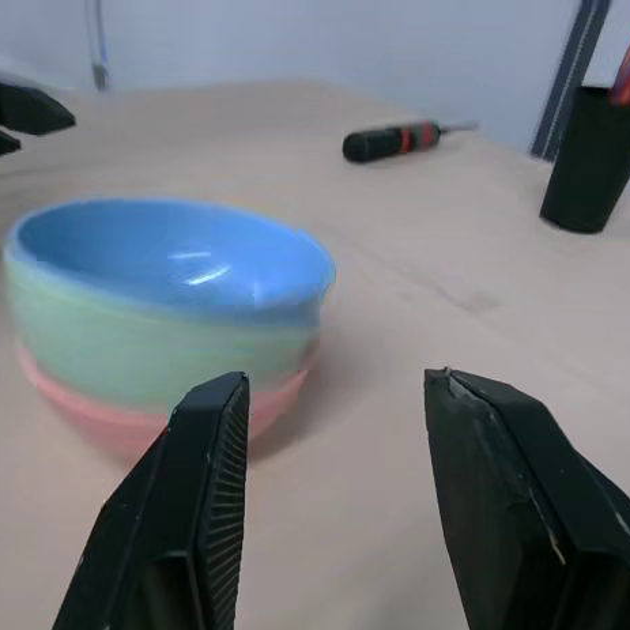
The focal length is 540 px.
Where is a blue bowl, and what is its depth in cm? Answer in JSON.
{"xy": [203, 259], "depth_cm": 28.6}
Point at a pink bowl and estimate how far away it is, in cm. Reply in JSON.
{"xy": [127, 432], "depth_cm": 20.1}
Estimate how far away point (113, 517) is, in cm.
6.2
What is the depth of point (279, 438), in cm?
25.3
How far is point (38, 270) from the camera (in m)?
0.187
